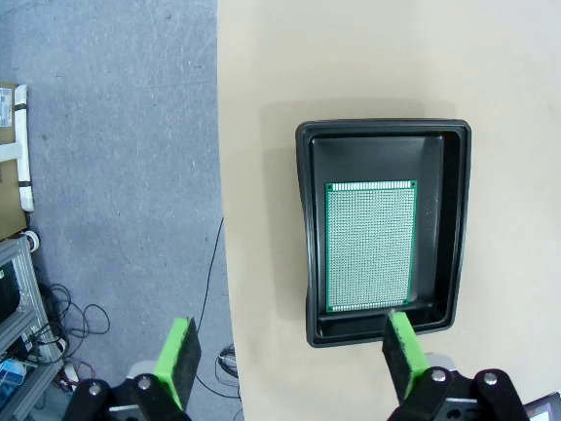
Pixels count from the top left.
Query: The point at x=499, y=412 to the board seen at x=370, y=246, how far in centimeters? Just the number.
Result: 22.4
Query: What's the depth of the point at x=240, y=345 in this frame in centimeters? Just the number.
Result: 30.5
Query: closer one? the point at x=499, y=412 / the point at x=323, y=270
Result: point at x=499, y=412
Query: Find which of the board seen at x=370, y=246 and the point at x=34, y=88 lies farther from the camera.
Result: point at x=34, y=88
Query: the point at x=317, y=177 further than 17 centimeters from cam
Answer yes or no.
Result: Yes
